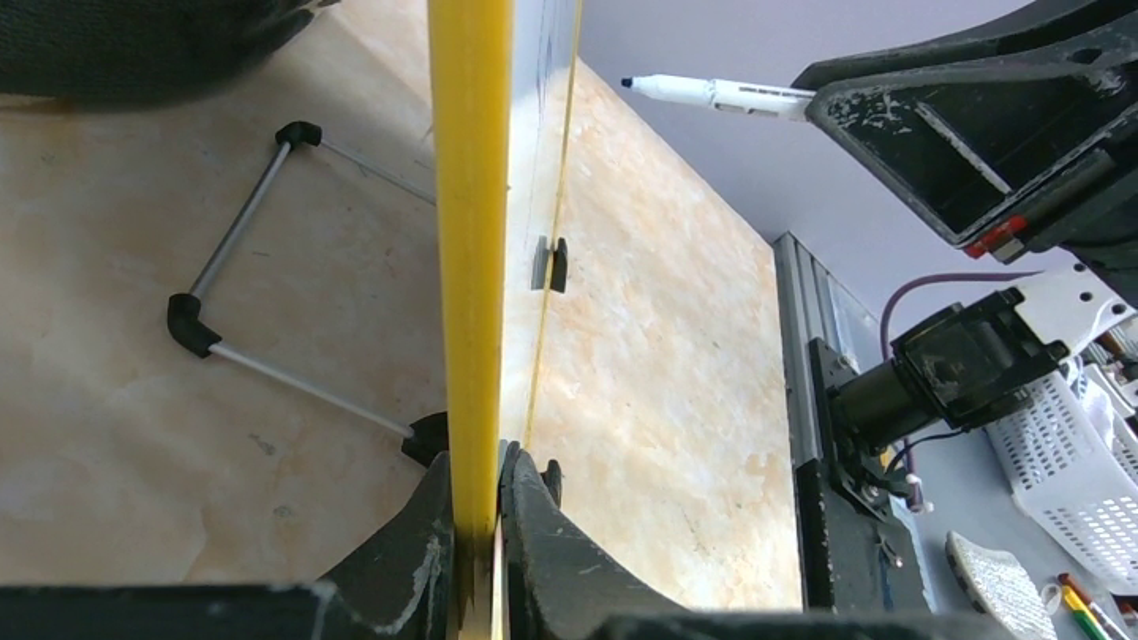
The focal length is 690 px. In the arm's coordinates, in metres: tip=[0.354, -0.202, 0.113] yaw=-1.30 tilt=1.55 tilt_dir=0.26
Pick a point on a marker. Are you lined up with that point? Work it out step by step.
Marker: at (715, 95)
Spot straight below the gripper: (303, 616)
Gap right in the image ≈ 0.067 m
Gap up in the image ≈ 0.149 m
Image right, in the arm's axes = (cos(yaw), sin(yaw)) = (cos(-1.30), sin(-1.30)) = (0.267, -0.964)
Image up, in the arm's axes = (-sin(yaw), cos(yaw)) = (0.964, 0.267)
Move = gap right · image right + gap up · image up = 0.067 · (0.267, -0.964) + 0.149 · (0.964, 0.267) = (0.162, -0.025) m
Goal = tip + move = (0.354, -0.202) + (0.162, -0.025) = (0.516, -0.227) m
Distance to move = √(0.162² + (-0.025)²) = 0.164 m
Lined up (within 0.02 m)? 0.164 ≥ 0.02, so no
